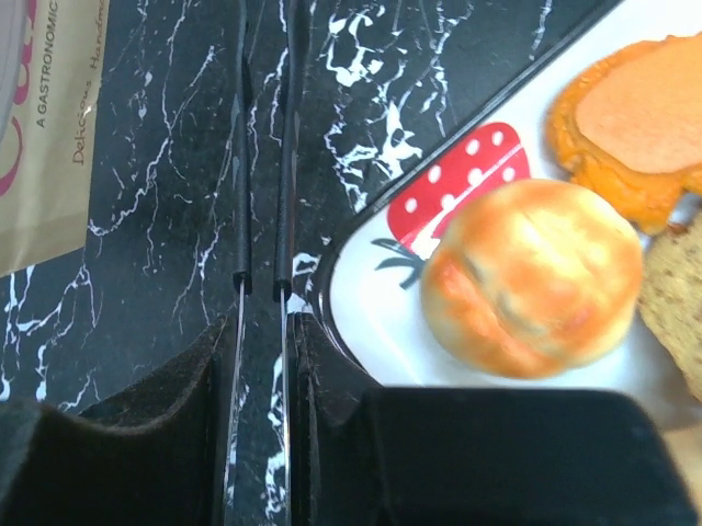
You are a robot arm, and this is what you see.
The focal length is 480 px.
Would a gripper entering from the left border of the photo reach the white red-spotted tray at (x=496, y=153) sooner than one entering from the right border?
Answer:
no
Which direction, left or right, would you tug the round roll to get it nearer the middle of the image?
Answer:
left
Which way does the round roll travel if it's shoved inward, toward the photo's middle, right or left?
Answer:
left
